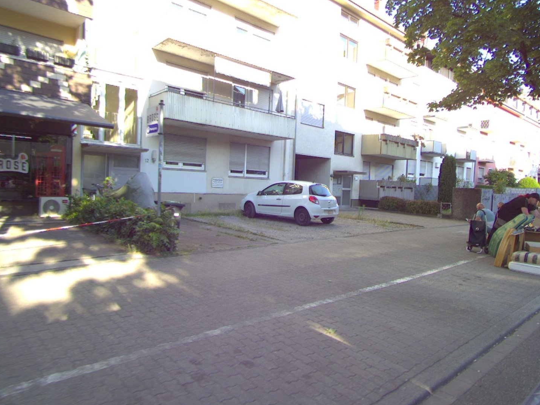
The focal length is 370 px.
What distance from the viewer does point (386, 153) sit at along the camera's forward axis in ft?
80.8

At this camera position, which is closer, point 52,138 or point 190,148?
point 52,138

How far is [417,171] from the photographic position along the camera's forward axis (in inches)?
1156

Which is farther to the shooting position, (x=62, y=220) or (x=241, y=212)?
(x=241, y=212)

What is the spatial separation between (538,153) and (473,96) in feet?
172

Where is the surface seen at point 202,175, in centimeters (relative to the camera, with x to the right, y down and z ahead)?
(-286, -113, 1576)

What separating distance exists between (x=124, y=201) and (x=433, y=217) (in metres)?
15.0

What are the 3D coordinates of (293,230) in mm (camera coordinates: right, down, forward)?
(691, 803, 11194)

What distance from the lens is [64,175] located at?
12007 mm

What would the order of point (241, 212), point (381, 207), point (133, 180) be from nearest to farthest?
1. point (133, 180)
2. point (241, 212)
3. point (381, 207)

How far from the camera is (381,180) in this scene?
902 inches

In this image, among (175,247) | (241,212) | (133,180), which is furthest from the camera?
(241,212)

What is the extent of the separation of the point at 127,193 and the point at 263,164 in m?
9.18

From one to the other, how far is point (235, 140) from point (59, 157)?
24.6 feet

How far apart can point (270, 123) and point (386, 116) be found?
40.7 ft

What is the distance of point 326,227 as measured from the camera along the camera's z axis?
12198 mm

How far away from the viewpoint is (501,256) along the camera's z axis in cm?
786

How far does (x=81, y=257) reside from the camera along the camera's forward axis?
6.31 m

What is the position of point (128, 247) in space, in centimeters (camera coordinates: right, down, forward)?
(-268, 81, 699)

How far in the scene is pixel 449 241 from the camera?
34.3 feet

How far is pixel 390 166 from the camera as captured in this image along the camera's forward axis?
87.1ft

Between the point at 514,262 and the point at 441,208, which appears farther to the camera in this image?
the point at 441,208

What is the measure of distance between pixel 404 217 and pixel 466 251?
900 centimetres
